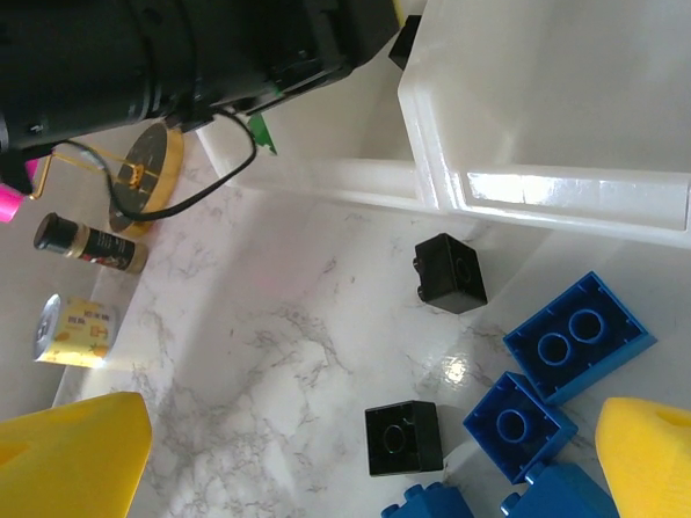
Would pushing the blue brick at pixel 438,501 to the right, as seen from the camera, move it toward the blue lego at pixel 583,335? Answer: yes
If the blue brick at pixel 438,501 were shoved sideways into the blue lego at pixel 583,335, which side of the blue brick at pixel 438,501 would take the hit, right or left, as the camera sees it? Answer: right
